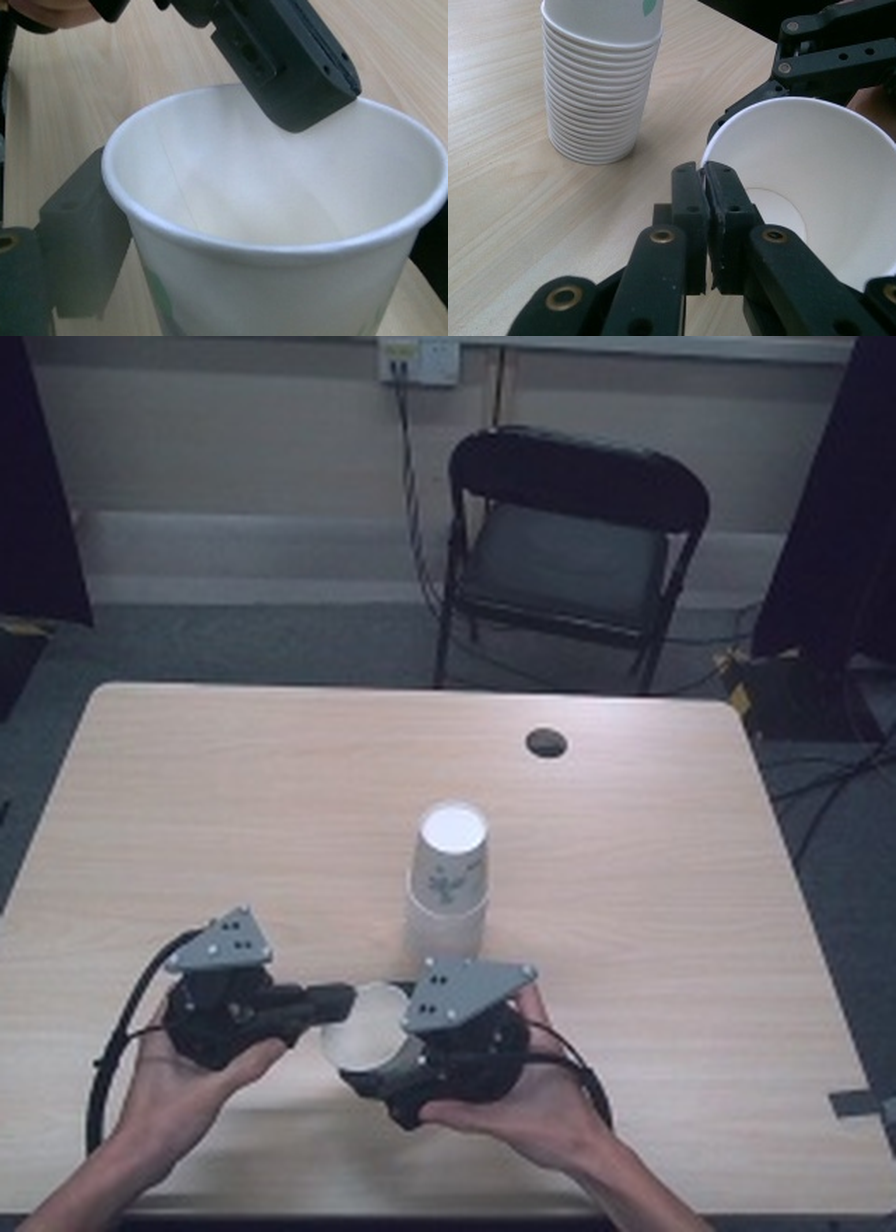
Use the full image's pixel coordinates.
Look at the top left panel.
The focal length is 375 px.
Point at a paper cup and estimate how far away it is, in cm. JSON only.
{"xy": [277, 218], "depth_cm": 11.1}
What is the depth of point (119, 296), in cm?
17.4
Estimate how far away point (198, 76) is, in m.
0.277
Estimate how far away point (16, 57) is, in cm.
28.4
